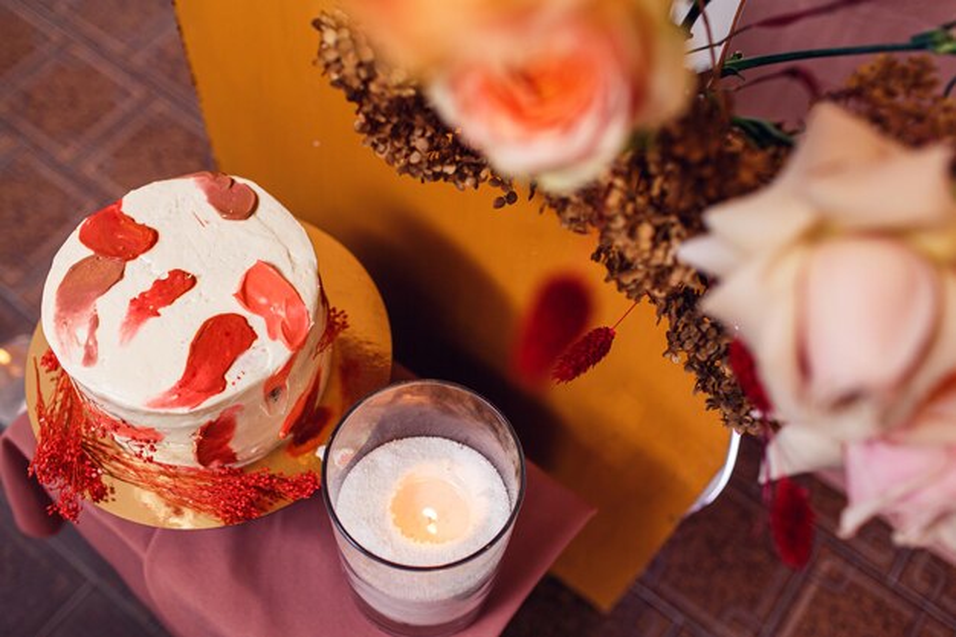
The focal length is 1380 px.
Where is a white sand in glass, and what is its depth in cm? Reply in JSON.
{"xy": [423, 501], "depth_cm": 80.6}
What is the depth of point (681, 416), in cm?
83.3
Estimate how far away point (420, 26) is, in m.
0.44
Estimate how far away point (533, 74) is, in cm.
45.4
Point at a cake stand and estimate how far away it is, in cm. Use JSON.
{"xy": [335, 400], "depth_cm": 84.5}
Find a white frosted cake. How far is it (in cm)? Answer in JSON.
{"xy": [190, 320], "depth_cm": 74.5}
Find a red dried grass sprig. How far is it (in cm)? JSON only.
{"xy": [176, 485], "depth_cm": 80.0}
